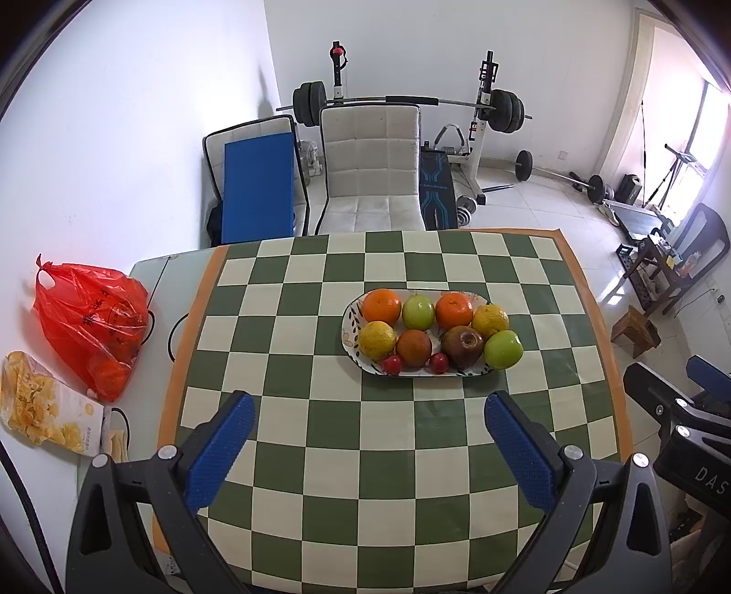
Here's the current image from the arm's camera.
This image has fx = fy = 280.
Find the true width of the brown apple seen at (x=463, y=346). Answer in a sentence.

The width across the brown apple seen at (x=463, y=346) works out to 5.7 cm.

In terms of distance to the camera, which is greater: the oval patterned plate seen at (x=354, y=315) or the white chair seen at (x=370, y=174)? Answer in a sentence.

Of the oval patterned plate seen at (x=354, y=315) and the white chair seen at (x=370, y=174), the one with the larger depth is the white chair.

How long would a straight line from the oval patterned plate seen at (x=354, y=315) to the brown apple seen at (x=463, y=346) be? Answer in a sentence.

The estimated distance from the brown apple seen at (x=463, y=346) to the oval patterned plate seen at (x=354, y=315) is 18.2 cm.

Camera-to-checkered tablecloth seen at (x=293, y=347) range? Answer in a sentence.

In camera coordinates, the checkered tablecloth seen at (x=293, y=347) has a depth of 45.6 cm.

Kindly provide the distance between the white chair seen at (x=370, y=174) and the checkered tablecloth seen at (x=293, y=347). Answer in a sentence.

The Euclidean distance from the white chair seen at (x=370, y=174) to the checkered tablecloth seen at (x=293, y=347) measures 89.8 cm.

